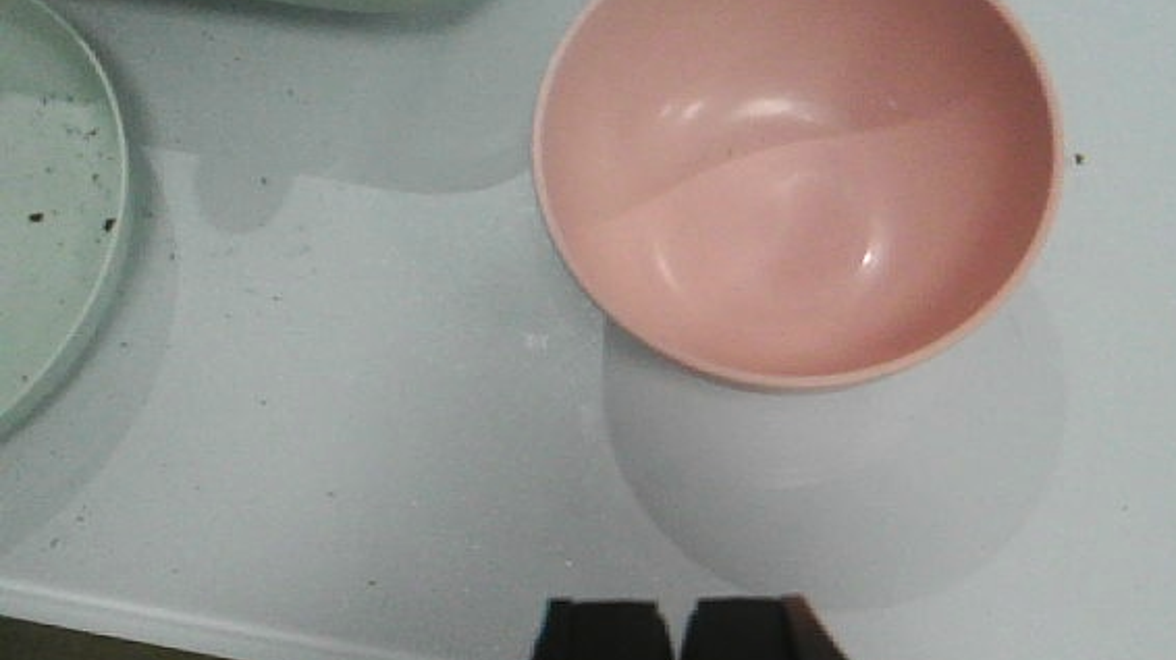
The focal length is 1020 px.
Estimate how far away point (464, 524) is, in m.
0.298
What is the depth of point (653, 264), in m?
0.300
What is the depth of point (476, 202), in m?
0.329
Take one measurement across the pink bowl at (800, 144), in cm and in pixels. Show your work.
Physical size ≈ 13.7 cm
Edges: (535, 157), (1060, 157)
Apparent size = 1060 - 535 = 525 px
